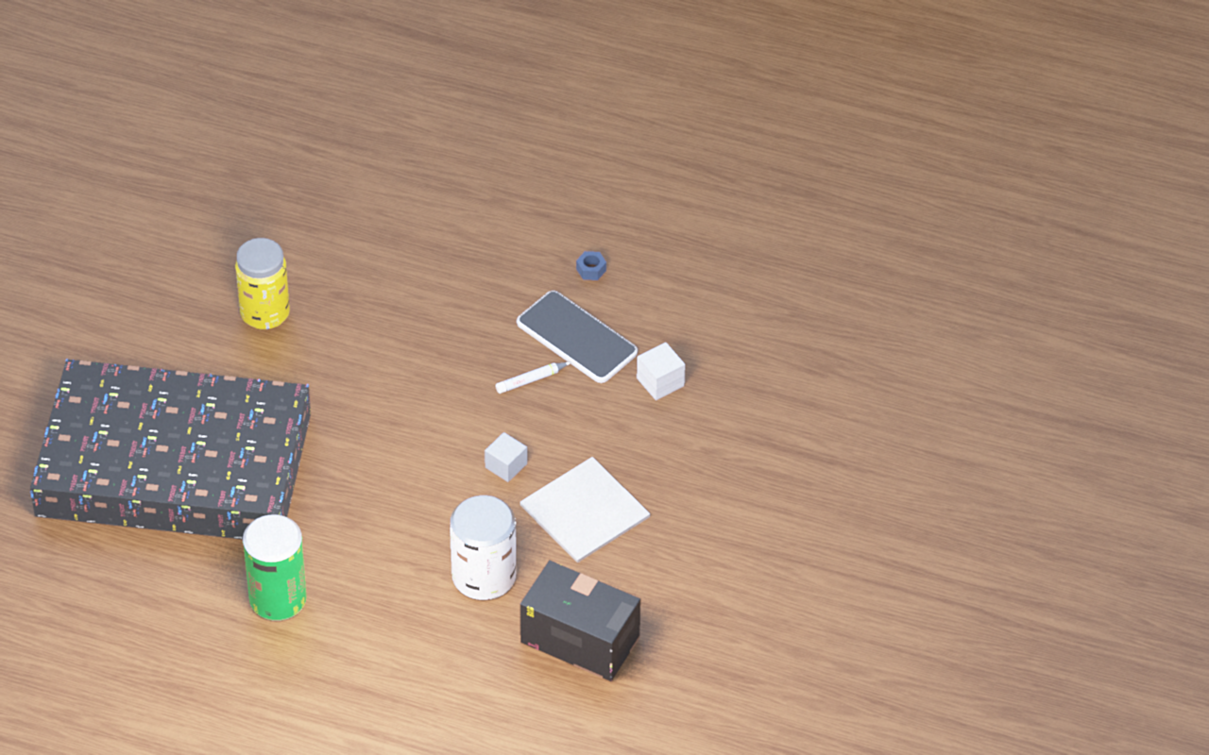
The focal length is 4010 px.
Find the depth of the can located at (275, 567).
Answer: 4.53 m
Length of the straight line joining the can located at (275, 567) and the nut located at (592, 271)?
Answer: 0.64 m
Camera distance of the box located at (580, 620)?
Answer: 4.52 m
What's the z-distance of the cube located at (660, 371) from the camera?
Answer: 4.80 m
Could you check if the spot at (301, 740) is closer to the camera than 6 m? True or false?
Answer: true
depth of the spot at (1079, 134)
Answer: 5.11 m
